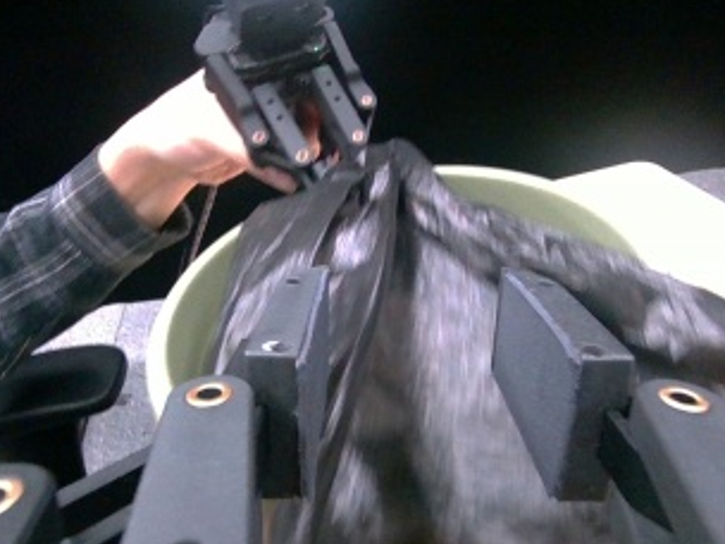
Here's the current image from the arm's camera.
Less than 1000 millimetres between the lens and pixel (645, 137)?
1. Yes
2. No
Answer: 2
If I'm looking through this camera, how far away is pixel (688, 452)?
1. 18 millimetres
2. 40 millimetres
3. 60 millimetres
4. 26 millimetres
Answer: 3
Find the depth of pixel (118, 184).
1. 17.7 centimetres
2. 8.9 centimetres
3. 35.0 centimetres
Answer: 3
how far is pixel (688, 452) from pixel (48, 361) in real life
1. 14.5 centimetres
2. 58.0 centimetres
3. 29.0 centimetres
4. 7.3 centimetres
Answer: 2
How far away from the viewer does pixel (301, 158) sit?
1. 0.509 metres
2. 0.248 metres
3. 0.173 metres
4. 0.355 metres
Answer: 2
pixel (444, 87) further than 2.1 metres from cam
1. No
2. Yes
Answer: 1
